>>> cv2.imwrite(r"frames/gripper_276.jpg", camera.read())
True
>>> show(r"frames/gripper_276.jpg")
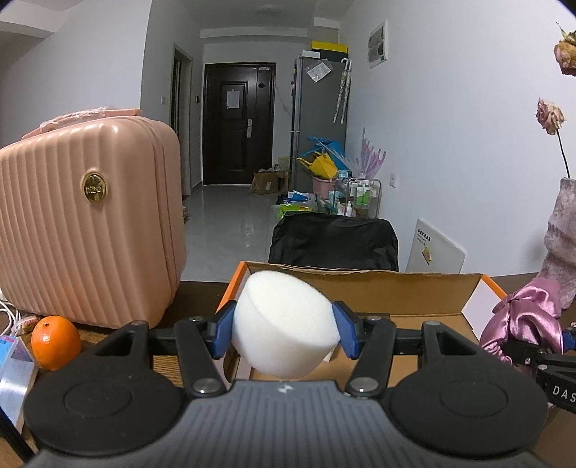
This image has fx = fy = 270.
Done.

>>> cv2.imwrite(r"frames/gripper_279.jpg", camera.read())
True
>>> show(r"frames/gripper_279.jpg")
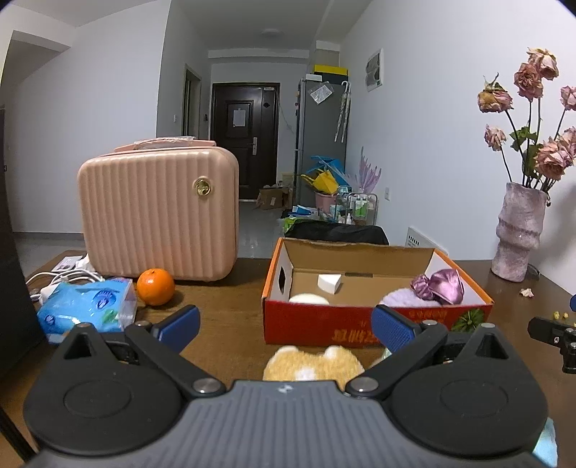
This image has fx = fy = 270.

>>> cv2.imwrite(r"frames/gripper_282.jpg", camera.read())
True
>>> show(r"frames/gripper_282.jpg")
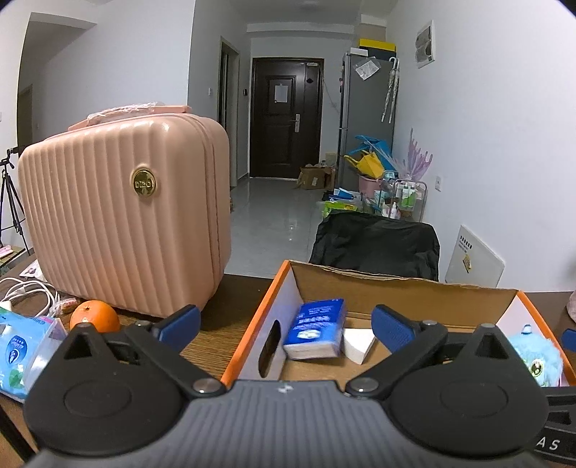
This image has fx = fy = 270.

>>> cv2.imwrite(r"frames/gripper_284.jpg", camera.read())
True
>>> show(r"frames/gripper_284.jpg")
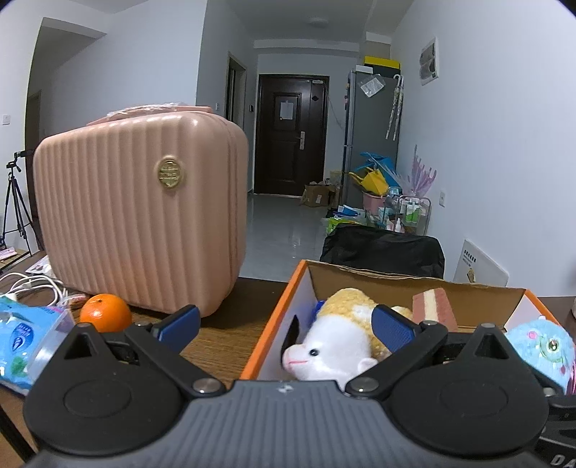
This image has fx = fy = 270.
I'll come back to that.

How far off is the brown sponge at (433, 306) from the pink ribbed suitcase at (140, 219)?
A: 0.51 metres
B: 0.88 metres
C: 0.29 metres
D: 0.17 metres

C: 0.29 metres

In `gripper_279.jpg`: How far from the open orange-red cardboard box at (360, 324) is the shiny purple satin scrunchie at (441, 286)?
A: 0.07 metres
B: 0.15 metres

B: 0.15 metres

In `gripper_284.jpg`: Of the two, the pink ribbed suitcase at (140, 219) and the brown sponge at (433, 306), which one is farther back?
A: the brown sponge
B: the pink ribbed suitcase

B: the pink ribbed suitcase

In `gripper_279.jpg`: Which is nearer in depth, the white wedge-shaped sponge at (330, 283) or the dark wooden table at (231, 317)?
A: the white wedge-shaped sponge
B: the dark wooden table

B: the dark wooden table

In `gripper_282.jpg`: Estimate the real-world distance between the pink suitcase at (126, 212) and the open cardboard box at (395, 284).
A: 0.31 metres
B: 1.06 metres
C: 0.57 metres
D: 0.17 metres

A: 0.31 metres

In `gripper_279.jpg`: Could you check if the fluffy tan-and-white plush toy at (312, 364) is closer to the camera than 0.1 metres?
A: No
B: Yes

A: No

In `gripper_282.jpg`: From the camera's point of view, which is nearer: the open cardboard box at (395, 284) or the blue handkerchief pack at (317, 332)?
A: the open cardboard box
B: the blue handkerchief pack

B: the blue handkerchief pack

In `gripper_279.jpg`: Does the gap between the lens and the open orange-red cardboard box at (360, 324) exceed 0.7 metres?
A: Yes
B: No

B: No

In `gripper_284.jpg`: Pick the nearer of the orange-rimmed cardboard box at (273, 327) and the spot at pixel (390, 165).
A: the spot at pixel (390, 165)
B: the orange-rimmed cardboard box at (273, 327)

B: the orange-rimmed cardboard box at (273, 327)

